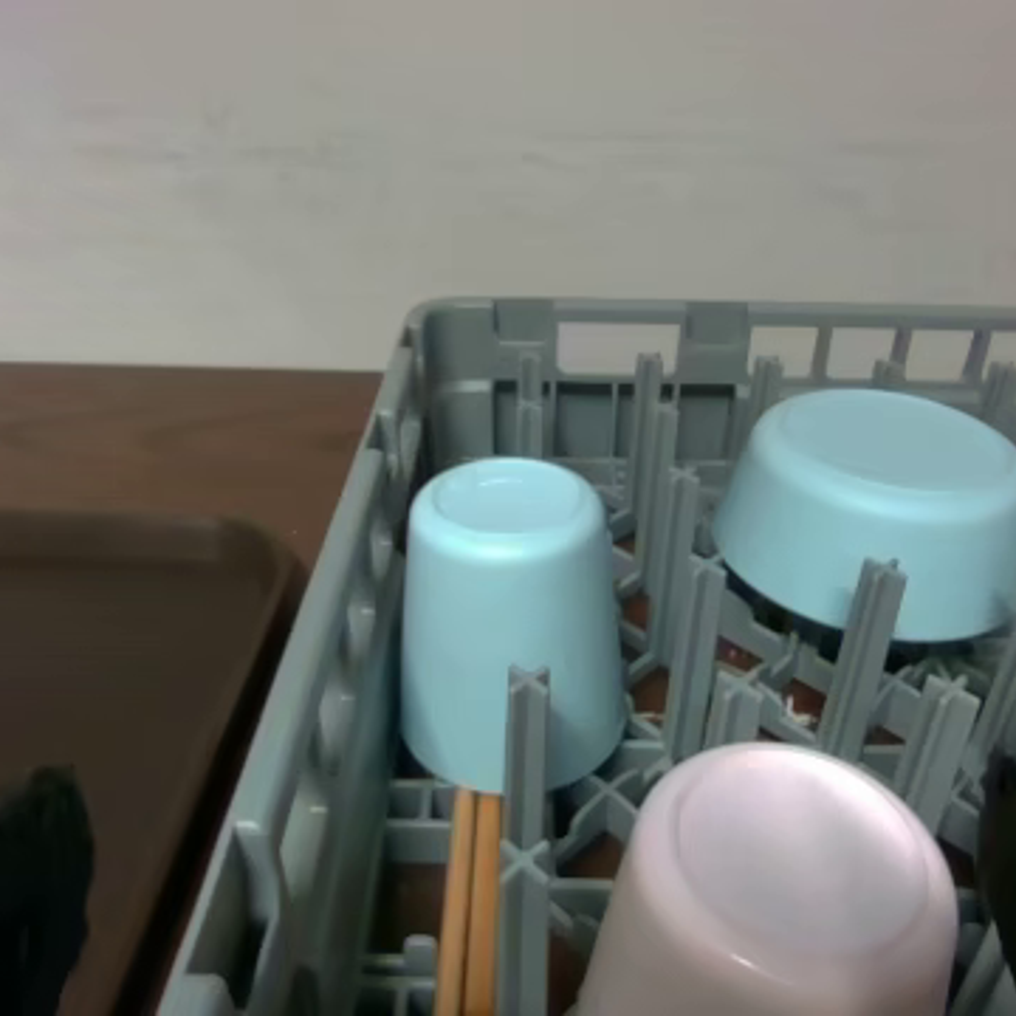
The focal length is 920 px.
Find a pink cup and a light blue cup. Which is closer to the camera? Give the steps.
Pink cup: at (783, 901), depth ~ 15.2 cm
Light blue cup: at (506, 579), depth ~ 25.0 cm
Depths: 15.2 < 25.0
Answer: pink cup
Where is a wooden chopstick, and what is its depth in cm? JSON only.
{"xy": [455, 912], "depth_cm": 24.7}
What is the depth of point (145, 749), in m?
0.32
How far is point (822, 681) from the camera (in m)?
0.33
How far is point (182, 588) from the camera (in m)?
0.41
